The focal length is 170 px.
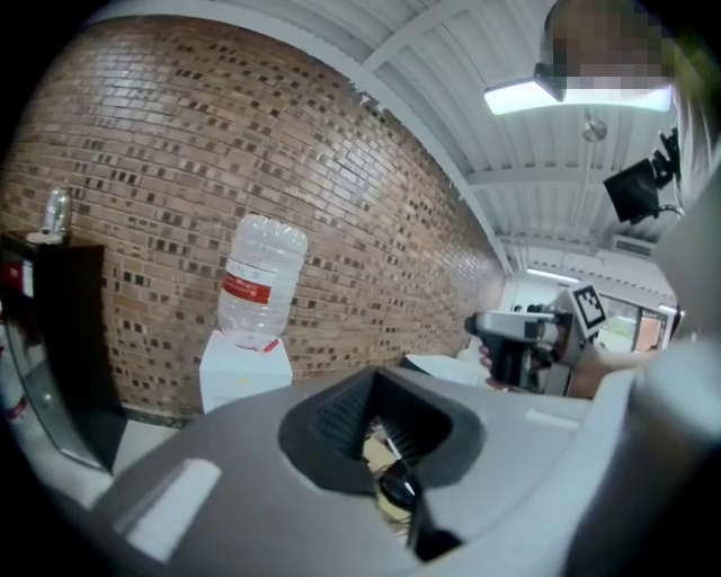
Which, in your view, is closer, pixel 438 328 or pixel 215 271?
pixel 215 271

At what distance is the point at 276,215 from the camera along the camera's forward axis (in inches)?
28.80

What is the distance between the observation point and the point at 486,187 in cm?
160.4

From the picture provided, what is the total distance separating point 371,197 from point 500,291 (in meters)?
4.436

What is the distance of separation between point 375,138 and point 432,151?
64.1cm

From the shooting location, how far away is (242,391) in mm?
422

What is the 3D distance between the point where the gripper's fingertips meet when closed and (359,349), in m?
1.222

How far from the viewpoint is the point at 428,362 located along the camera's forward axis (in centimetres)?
156.0

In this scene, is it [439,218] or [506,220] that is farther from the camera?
[506,220]

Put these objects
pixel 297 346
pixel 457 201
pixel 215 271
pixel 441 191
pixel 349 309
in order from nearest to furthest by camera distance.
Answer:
pixel 215 271, pixel 297 346, pixel 349 309, pixel 441 191, pixel 457 201

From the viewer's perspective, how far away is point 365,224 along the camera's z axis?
1.036 meters

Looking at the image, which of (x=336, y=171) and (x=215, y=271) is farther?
(x=336, y=171)

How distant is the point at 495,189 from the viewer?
70.92 inches

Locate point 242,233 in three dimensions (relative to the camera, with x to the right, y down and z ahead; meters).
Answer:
(-0.363, -0.154, 0.420)

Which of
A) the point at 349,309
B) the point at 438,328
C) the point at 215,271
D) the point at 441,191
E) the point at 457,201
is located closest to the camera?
the point at 215,271

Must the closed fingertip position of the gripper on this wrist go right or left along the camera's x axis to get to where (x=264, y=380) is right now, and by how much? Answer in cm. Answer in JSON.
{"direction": "left", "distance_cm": 34.2}

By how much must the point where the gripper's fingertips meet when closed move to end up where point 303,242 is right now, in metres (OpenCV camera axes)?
(-0.218, -0.198, 0.423)

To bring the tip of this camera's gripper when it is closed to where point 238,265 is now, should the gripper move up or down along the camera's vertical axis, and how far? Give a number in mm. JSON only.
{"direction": "up", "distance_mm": 114}

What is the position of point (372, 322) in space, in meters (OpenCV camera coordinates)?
(0.037, 0.272, 1.260)

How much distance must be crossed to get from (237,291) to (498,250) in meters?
3.794

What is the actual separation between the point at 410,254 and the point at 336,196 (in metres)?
0.737

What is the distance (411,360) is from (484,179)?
2.149 m

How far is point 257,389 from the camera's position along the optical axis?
1.477ft

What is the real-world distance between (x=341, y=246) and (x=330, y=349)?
2.231ft

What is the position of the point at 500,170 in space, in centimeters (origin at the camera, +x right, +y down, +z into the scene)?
(150.7, -131.6, 140.9)

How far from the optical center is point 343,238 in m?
0.969

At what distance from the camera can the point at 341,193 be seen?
893 mm
